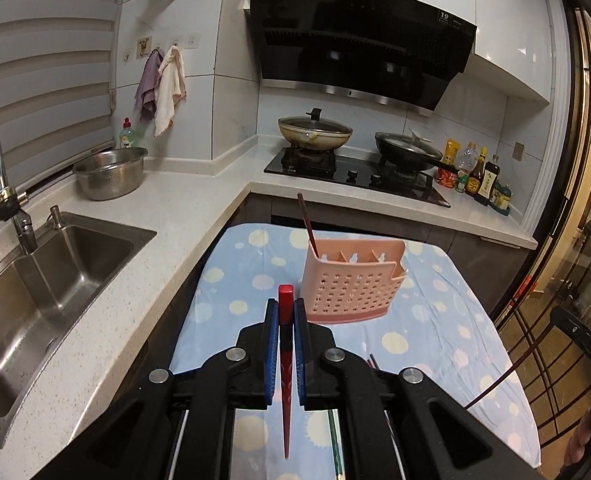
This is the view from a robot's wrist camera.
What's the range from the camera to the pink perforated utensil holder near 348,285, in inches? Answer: about 15.5 inches
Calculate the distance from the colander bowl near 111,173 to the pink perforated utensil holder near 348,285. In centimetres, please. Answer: about 69.8 centimetres
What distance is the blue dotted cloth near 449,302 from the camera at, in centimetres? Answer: about 51.9 centimetres
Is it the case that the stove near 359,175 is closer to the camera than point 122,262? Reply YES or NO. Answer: NO
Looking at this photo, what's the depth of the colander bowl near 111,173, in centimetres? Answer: about 57.1 centimetres
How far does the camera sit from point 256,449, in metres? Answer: about 0.238 metres
